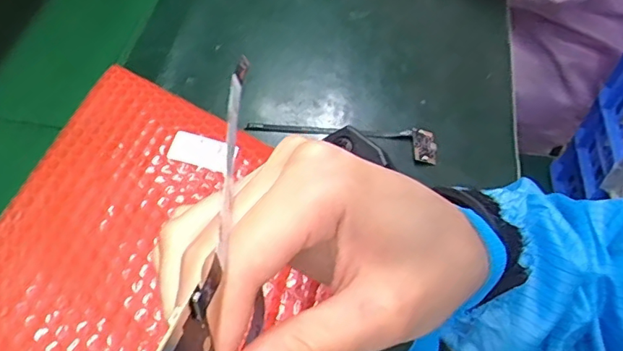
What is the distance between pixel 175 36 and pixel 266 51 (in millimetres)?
96

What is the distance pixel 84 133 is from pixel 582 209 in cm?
35.5

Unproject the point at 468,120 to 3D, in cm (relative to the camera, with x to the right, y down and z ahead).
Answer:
(15.0, -5.3, 51.0)

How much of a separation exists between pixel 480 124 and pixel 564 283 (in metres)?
0.27

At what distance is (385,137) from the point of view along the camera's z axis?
1.632ft

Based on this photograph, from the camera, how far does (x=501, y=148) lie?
1.600 ft

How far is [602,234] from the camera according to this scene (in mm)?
304

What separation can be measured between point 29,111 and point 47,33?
106 millimetres

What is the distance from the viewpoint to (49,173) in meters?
0.39

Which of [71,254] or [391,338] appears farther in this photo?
[71,254]

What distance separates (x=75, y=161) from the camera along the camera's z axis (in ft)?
1.29

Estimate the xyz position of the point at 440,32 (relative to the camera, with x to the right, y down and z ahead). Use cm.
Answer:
(13.7, -15.1, 56.5)

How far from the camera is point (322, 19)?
57.9 cm

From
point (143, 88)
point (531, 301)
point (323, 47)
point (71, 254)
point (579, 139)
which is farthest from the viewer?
point (579, 139)

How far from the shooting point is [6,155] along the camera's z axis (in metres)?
0.48

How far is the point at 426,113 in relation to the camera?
52.0cm

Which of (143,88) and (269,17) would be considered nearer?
(143,88)

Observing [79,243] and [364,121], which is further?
[364,121]

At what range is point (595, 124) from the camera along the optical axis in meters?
0.61

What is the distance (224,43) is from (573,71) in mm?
440

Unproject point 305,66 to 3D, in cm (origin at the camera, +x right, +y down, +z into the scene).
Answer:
(-0.6, -11.4, 54.9)

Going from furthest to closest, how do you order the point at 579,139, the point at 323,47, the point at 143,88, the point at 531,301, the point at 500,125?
the point at 579,139 → the point at 323,47 → the point at 500,125 → the point at 143,88 → the point at 531,301

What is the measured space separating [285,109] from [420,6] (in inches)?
8.24
